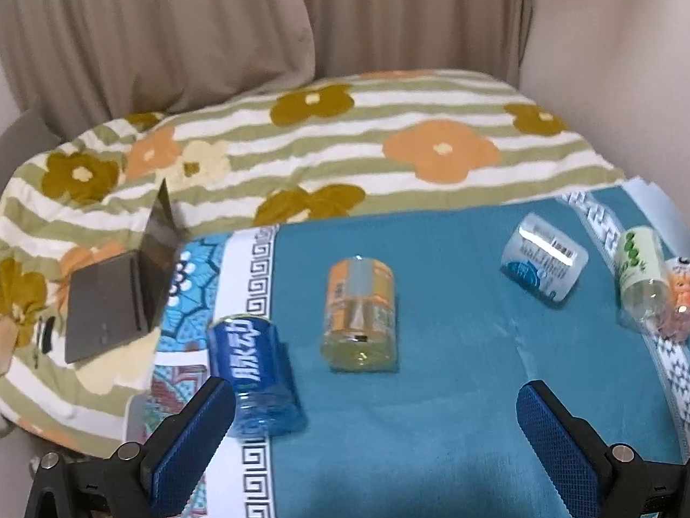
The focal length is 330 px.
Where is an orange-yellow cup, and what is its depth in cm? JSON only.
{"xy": [362, 314], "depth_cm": 25.1}
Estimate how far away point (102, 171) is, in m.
0.804
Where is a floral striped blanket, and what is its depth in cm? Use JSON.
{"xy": [326, 143], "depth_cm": 81.3}
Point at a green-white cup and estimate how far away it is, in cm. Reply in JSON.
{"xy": [640, 270], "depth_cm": 27.1}
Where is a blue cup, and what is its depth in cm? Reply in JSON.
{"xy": [253, 373], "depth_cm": 22.4}
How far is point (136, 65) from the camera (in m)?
0.852
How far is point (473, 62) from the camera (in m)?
1.223
